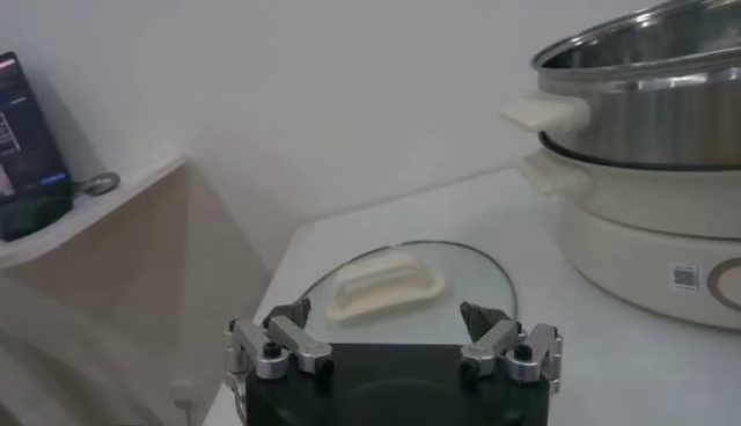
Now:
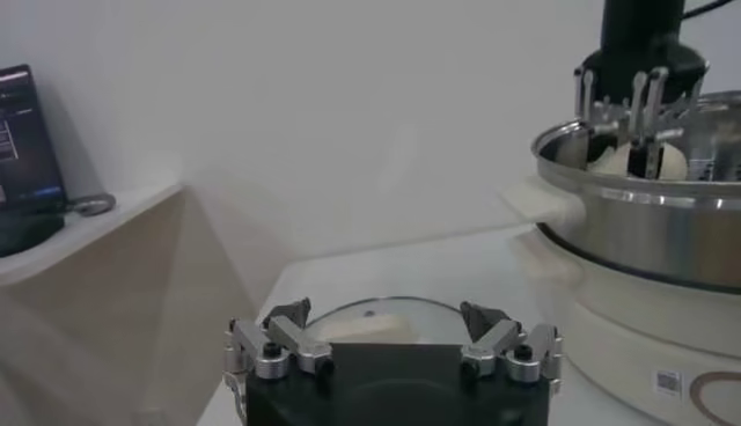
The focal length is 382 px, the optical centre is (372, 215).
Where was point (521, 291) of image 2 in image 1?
[532, 221]
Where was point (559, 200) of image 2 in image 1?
[562, 106]
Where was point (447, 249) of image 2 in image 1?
[455, 193]
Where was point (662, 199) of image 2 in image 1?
[673, 81]
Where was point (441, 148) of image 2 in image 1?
[439, 91]
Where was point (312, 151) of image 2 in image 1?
[308, 108]
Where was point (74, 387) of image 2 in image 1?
[110, 367]
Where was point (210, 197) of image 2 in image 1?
[213, 168]
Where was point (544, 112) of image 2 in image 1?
[543, 40]
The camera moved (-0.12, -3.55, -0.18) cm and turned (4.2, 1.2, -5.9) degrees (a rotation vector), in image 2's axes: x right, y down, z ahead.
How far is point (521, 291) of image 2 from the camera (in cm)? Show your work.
In image 1: (532, 221)
Lens distortion: small
With the camera's turn undone = (532, 221) rotated by (-4.2, -1.2, 5.9) degrees = (521, 265)
Disparity in y = 265 - 291 = -26 px
Pixels from centre = 265 - 215 = 50 px
Depth = (focal length * move down - pixels from centre * move ahead) / disparity = (382 * (-3.55) - 50 * (-0.18)) / (-26) = (-1356.1 - (-9)) / (-26) = -1347.1 / (-26) = 51.8 cm
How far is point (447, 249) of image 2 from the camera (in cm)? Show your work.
In image 1: (455, 193)
Lens distortion: small
With the camera's turn undone = (455, 193) rotated by (-4.2, -1.2, 5.9) degrees = (447, 229)
Disparity in y = 229 - 249 = -20 px
Pixels from centre = 229 - 215 = 14 px
Depth = (focal length * move down - pixels from centre * move ahead) / disparity = (382 * (-3.55) - 14 * (-0.18)) / (-20) = (-1356.1 - (-2.52)) / (-20) = -1353.58 / (-20) = 67.7 cm
